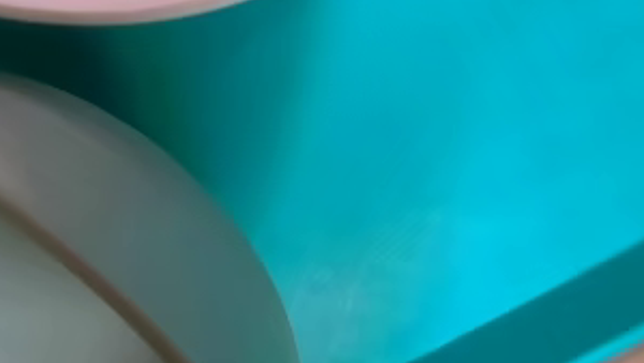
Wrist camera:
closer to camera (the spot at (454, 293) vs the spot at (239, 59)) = The spot at (239, 59)
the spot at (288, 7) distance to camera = 13.9 centimeters
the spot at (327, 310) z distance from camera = 16.2 centimeters
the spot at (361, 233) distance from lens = 15.7 centimeters
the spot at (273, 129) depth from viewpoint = 14.6 centimeters
